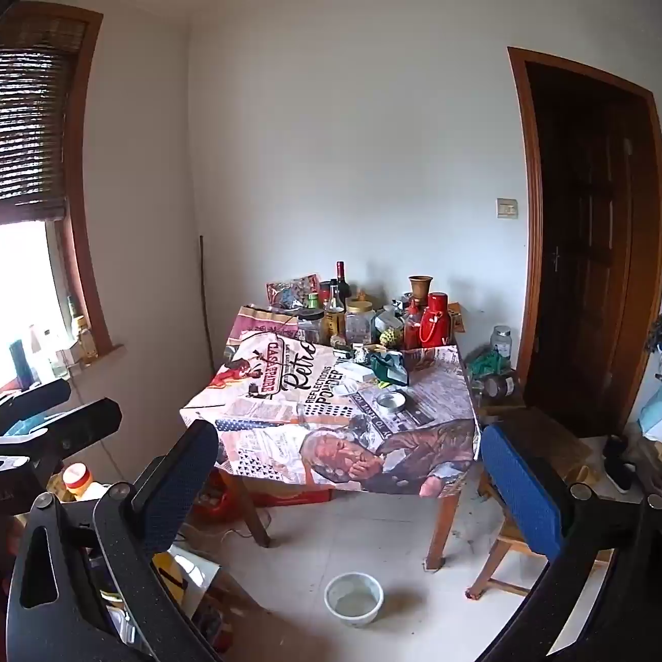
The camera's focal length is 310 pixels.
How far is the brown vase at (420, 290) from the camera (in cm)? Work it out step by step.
Actual size: about 10.7 cm
Endpoints: (420, 275), (420, 306)
Size in the image = 306 - 275 = 31 px
Depth = focal length * actual size / size in the image = 310 * 10.7 / 31 = 107.0 cm
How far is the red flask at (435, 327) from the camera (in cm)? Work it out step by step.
Actual size: about 17.4 cm
Endpoints: (435, 292), (435, 347)
Size in the image = 347 - 292 = 55 px
Depth = focal length * actual size / size in the image = 310 * 17.4 / 55 = 98.1 cm
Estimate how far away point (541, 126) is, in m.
1.51
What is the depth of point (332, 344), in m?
1.09
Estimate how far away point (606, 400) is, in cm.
144.1
